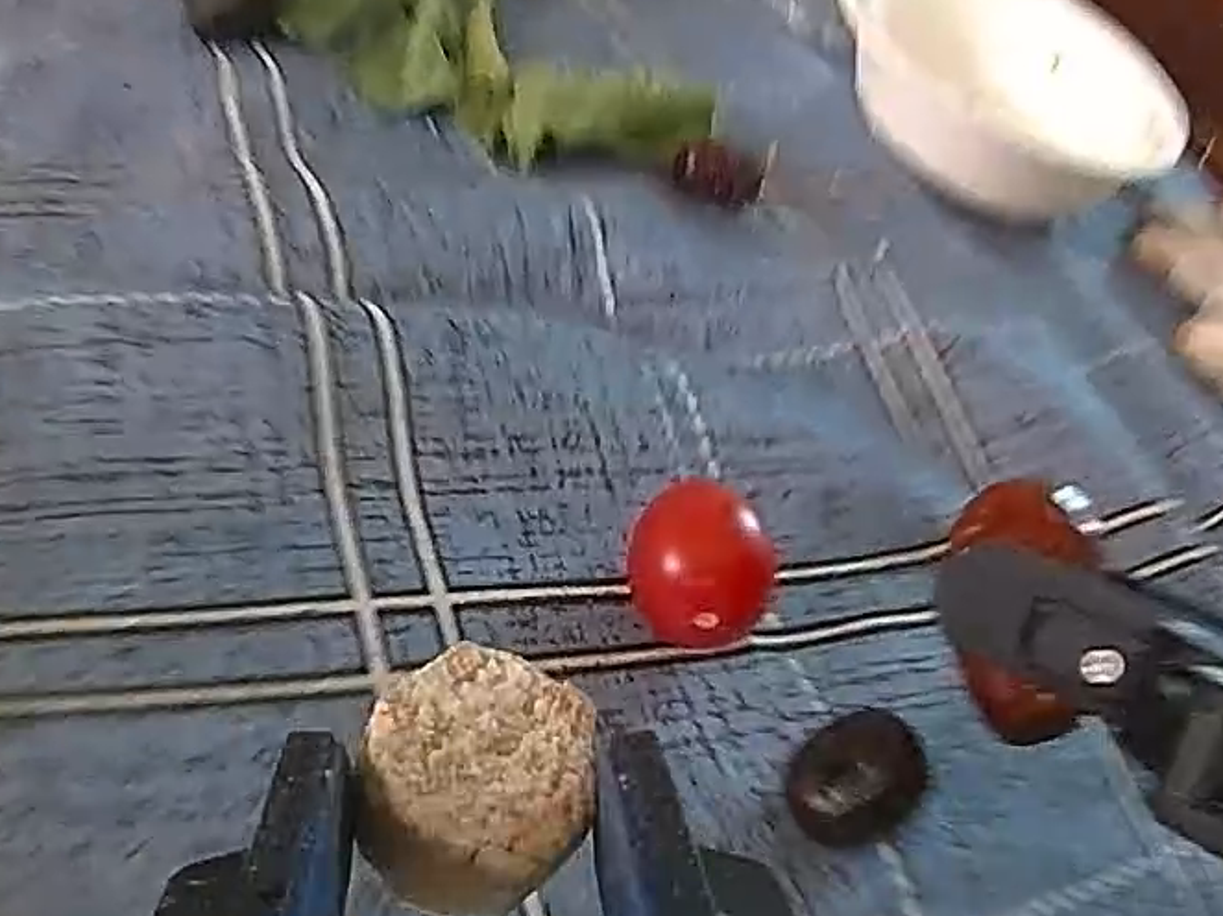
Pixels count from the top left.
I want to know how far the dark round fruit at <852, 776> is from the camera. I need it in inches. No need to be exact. 7
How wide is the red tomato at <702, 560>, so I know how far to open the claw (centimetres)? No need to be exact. 3
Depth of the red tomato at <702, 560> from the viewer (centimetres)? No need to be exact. 20
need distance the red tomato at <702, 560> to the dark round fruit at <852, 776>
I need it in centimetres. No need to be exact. 5
